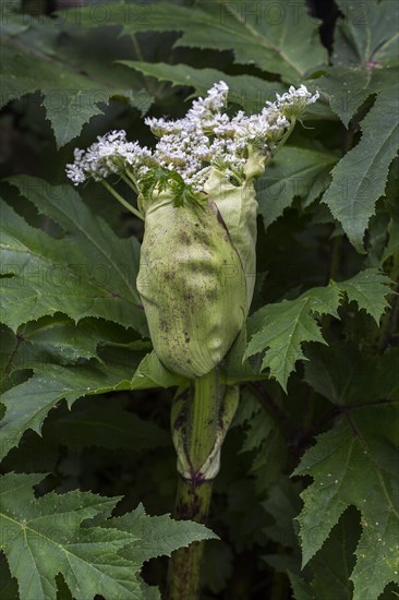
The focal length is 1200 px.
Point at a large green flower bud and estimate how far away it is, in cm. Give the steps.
Pixel: (190, 284)
Endpoints: (168, 192), (201, 375)
Size in the image = √((201 − 168)² + (375 − 192)²) = 186 px
Real size ≈ 12.7 cm
Distance from the camera = focal length × real size / size in the image = 1200 × 12.7 / 186 = 81.9 cm
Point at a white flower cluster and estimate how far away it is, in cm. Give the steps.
Pixel: (193, 141)
Endpoints: (67, 171), (317, 97)
Size in the image = √((317 − 67)² + (171 − 97)²) = 261 px
Real size ≈ 18.5 cm
Distance from the camera = focal length × real size / size in the image = 1200 × 18.5 / 261 = 85.1 cm
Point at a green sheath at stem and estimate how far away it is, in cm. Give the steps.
Pixel: (202, 420)
Endpoints: (194, 475), (213, 369)
Size in the image = √((213 − 194)² + (475 − 369)²) = 108 px
Real size ≈ 7.8 cm
Distance from the camera = focal length × real size / size in the image = 1200 × 7.8 / 108 = 86.7 cm
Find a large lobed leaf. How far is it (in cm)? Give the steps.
Pixel: (303, 322)
Endpoints: (245, 356), (385, 276)
Size in the image = √((385 − 245)² + (356 − 276)²) = 161 px
Real size ≈ 10.9 cm
Distance from the camera = focal length × real size / size in the image = 1200 × 10.9 / 161 = 81.2 cm
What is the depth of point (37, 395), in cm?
82.9
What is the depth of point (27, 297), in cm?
87.1
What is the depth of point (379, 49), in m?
1.036
